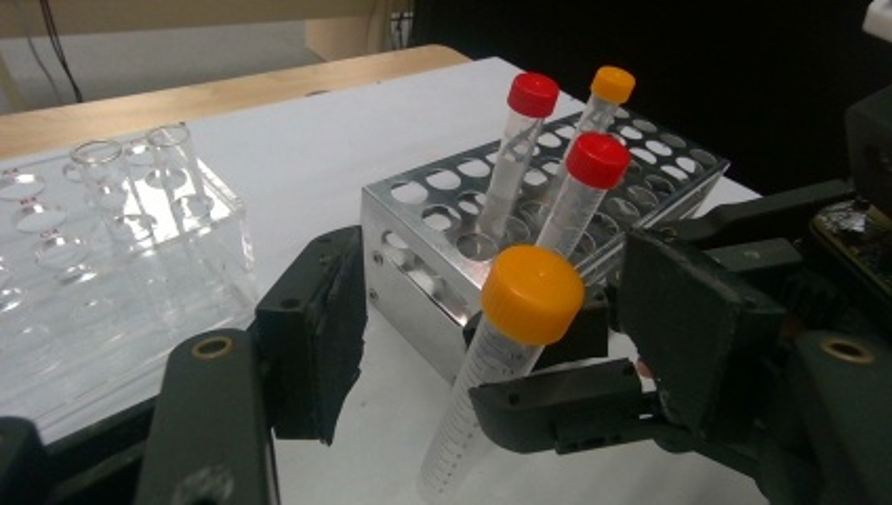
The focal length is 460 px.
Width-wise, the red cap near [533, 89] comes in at 2.0 cm.
